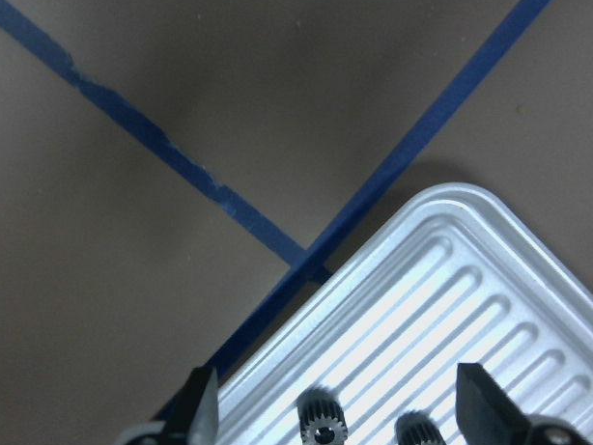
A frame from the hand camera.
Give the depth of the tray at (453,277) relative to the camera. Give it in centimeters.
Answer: about 20.2 cm
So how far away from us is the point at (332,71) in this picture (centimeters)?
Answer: about 18.8 cm
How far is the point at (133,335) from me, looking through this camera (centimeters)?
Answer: about 20.8 cm
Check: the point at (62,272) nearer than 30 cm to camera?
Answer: yes
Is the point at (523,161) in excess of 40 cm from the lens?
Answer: no
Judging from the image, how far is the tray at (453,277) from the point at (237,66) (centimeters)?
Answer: about 13.3 cm
